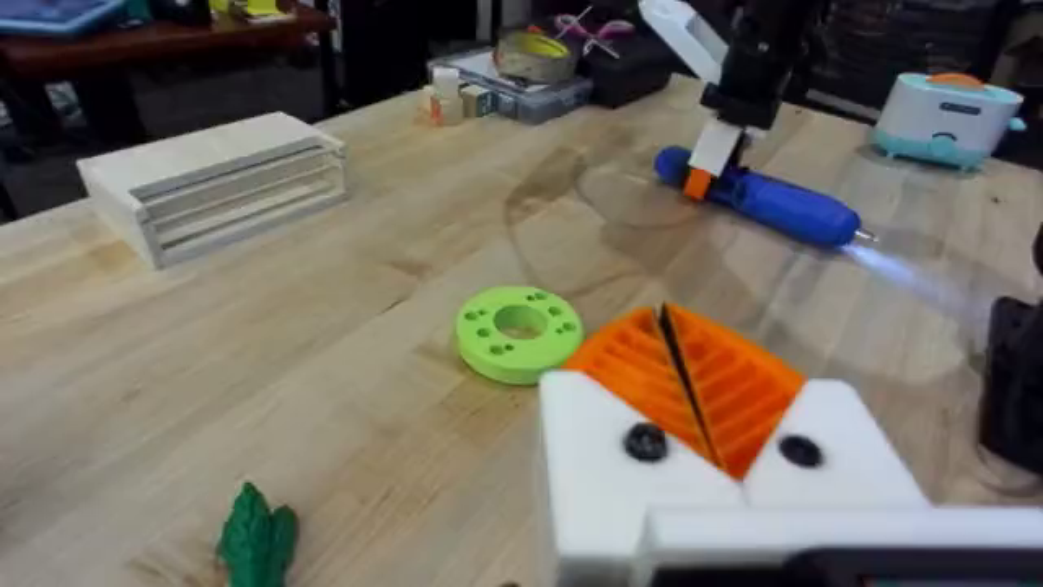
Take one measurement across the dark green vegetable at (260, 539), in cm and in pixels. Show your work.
Actual size ~ 3.3 cm
Edge pixels: (222, 530), (293, 548)
Size in pixels = sqrt((293 - 222)**2 + (548 - 530)**2) = 73 px
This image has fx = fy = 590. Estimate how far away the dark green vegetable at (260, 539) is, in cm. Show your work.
Depth = focal length * actual size / size in pixels = 590 * 3.3 / 73 = 26.7 cm
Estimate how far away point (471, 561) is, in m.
0.294
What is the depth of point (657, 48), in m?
0.850
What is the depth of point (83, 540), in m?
0.287
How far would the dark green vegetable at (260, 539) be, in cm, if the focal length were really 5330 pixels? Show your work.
Depth = focal length * actual size / size in pixels = 5330 * 3.3 / 73 = 240.9 cm
